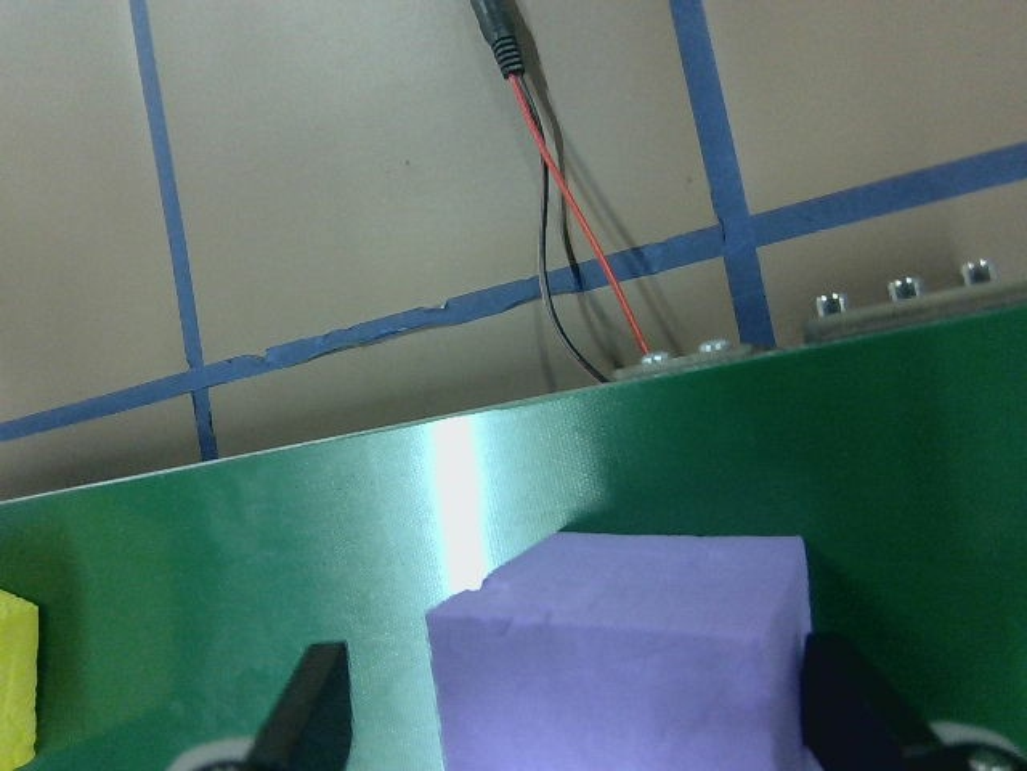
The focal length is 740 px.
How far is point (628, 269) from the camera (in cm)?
24.7
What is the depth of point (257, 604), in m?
0.228
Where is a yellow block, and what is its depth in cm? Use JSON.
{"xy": [20, 617], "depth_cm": 27.0}
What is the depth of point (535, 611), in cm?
14.0
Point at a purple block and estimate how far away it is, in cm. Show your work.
Pixel: (604, 651)
Edge pixels: (432, 652), (801, 652)
Size in the image = 801 − 432 = 369 px
True size ≈ 7.0 cm
Depth = focal length × true size ÷ size in the image = 740 × 7.0 ÷ 369 = 14.0 cm
